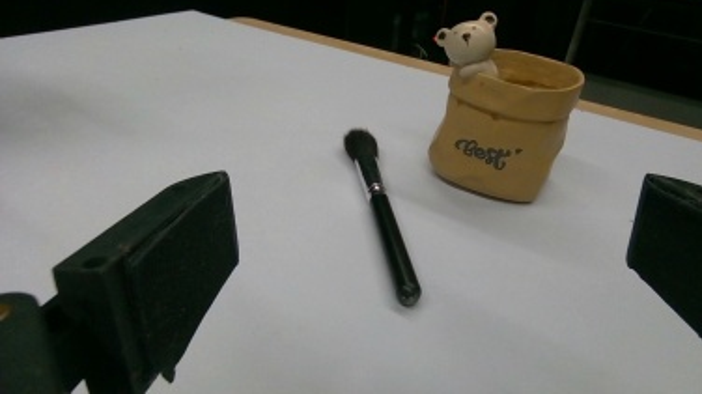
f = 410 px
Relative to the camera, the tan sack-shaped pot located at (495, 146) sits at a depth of 23.8 cm.
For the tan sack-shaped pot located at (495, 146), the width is 7.2 cm.
